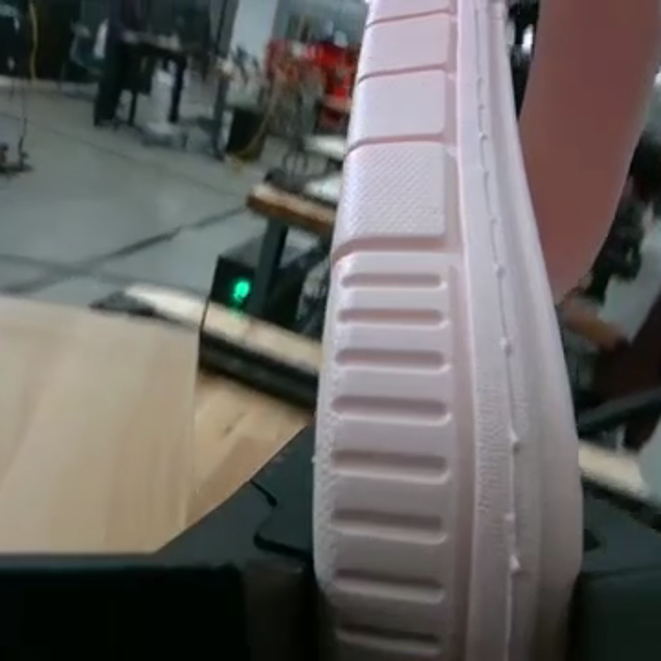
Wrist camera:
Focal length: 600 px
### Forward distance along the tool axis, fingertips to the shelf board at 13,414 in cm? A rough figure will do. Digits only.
21

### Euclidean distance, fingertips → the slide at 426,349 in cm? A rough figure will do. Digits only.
5

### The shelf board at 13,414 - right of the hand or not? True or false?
False.

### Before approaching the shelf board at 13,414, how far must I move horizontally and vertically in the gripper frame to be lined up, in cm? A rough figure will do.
left 20, then down 10

